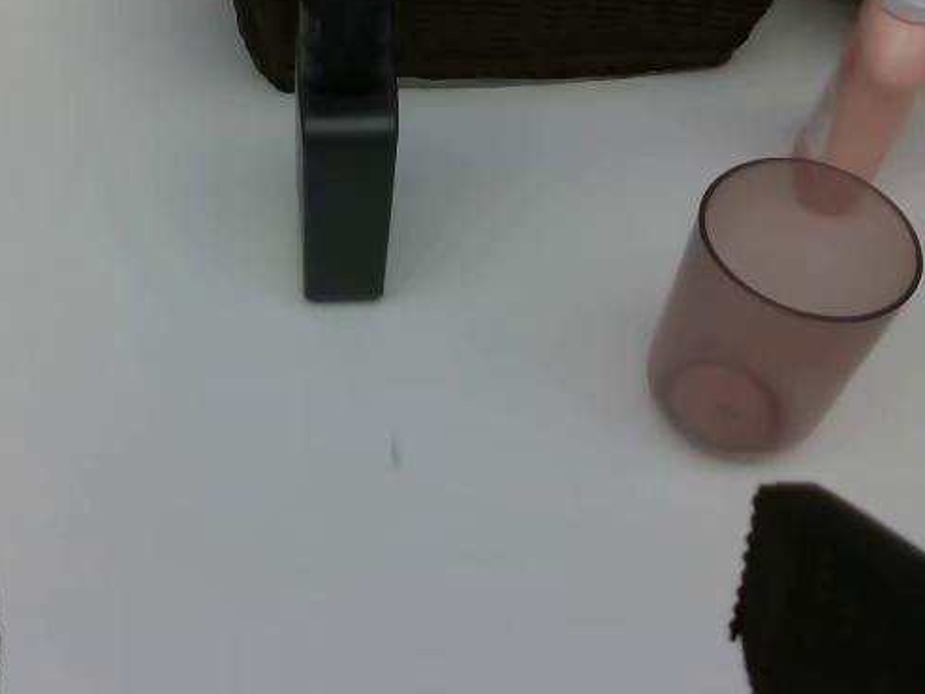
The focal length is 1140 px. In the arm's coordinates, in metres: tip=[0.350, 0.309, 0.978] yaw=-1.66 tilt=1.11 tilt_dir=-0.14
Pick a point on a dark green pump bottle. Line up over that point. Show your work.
Dark green pump bottle: pixel (344, 177)
Spot straight below the gripper: below the image
Error right in the image: about 0.019 m
Error up in the image: about 0.222 m
Image right, in the arm's axes = (cos(yaw), sin(yaw)) = (cos(-1.66), sin(-1.66)) = (-0.089, -0.996)
Image up, in the arm's axes = (-sin(yaw), cos(yaw)) = (0.996, -0.089)
Move = error right * image right + error up * image up = 0.019 * (-0.089, -0.996) + 0.222 * (0.996, -0.089) = (0.219, -0.039) m
Goal = tip + move = (0.350, 0.309) + (0.219, -0.039) = (0.569, 0.270) m
Distance to move = sqrt(0.219^2 + (-0.039)^2) = 0.222 m
Lined up to begin with (within 0.02 m)? 0.222 >= 0.02, so no
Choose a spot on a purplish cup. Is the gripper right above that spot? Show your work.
Purplish cup: pixel (781, 309)
Spot straight below the gripper: below the image
Error right in the image: about 0.150 m
Error up in the image: about 0.154 m
Image right, in the arm's axes = (cos(yaw), sin(yaw)) = (cos(-1.66), sin(-1.66)) = (-0.089, -0.996)
Image up, in the arm's axes = (-sin(yaw), cos(yaw)) = (0.996, -0.089)
Move = error right * image right + error up * image up = 0.150 * (-0.089, -0.996) + 0.154 * (0.996, -0.089) = (0.140, -0.163) m
Goal = tip + move = (0.350, 0.309) + (0.140, -0.163) = (0.490, 0.146) m
Distance to move = sqrt(0.140^2 + (-0.163)^2) = 0.215 m
Lined up (within 0.02 m)? 0.215 >= 0.02, so no
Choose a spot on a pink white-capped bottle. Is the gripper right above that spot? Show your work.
Pink white-capped bottle: pixel (869, 94)
Spot straight below the gripper: below the image
Error right in the image: about 0.226 m
Error up in the image: about 0.278 m
Image right, in the arm's axes = (cos(yaw), sin(yaw)) = (cos(-1.66), sin(-1.66)) = (-0.089, -0.996)
Image up, in the arm's axes = (-sin(yaw), cos(yaw)) = (0.996, -0.089)
Move = error right * image right + error up * image up = 0.226 * (-0.089, -0.996) + 0.278 * (0.996, -0.089) = (0.257, -0.250) m
Goal = tip + move = (0.350, 0.309) + (0.257, -0.250) = (0.607, 0.059) m
Distance to move = sqrt(0.257^2 + (-0.250)^2) = 0.359 m
Lined up (within 0.02 m)? 0.359 >= 0.02, so no
